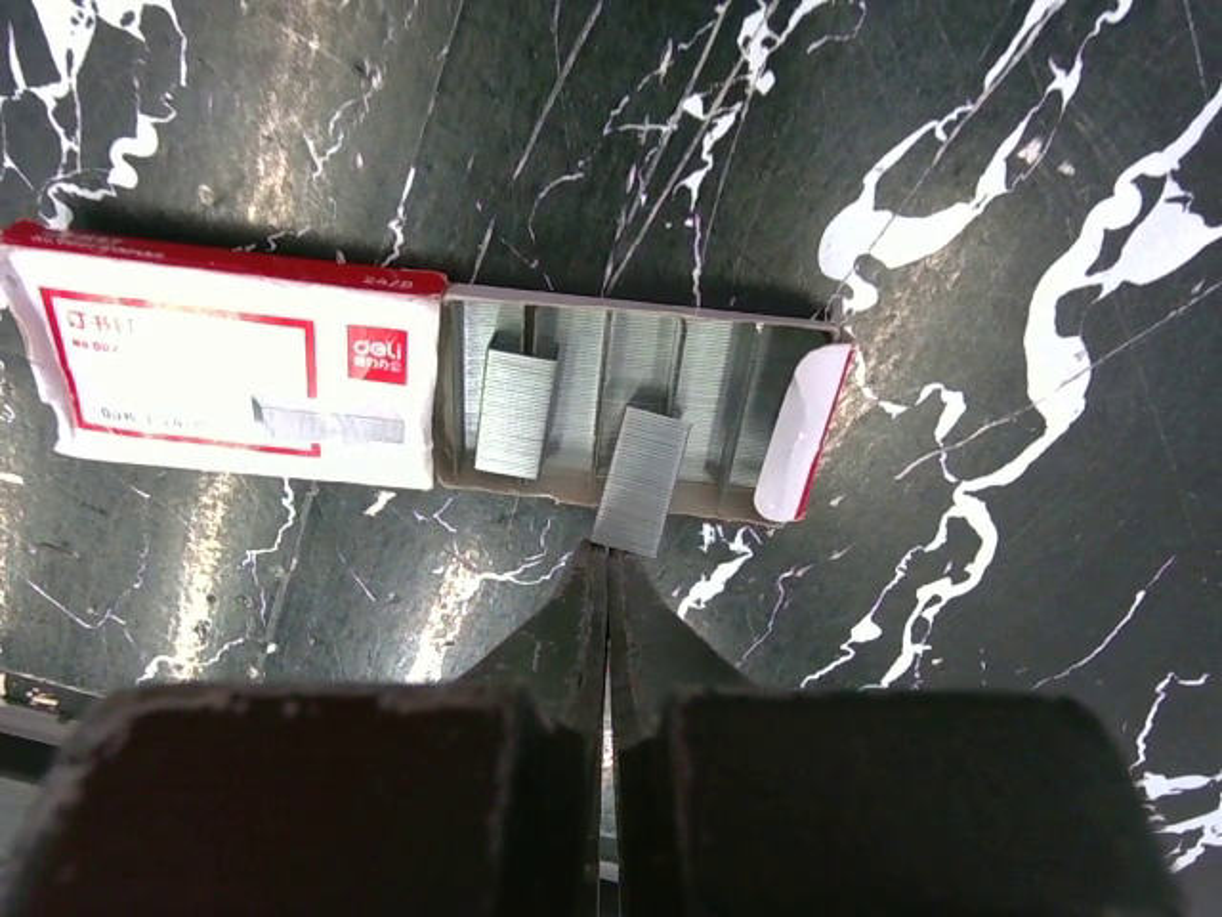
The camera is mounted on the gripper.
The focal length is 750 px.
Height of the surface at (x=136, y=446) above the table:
0.015m.
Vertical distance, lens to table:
0.129m.
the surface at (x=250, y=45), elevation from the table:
0.000m.
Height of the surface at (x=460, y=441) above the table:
0.000m.
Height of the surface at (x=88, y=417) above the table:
0.015m.
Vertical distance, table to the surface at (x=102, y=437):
0.015m.
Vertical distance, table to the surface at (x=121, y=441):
0.015m.
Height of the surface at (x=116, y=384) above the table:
0.015m.
